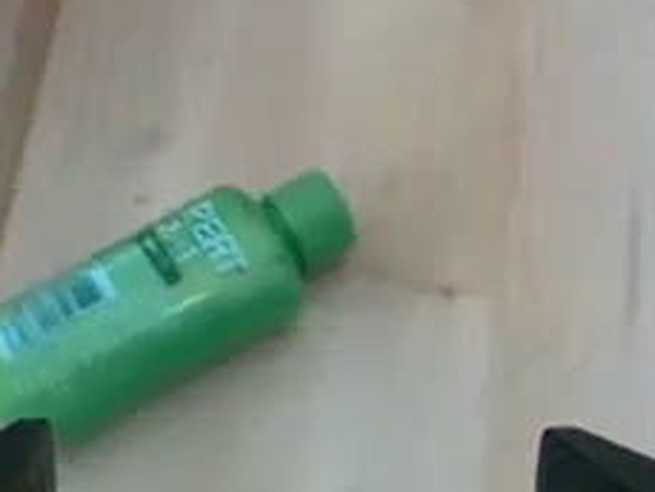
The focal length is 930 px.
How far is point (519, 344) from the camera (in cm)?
23.6
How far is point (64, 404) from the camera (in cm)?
21.2
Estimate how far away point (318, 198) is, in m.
0.23
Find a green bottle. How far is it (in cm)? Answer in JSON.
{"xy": [184, 293], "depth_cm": 21.5}
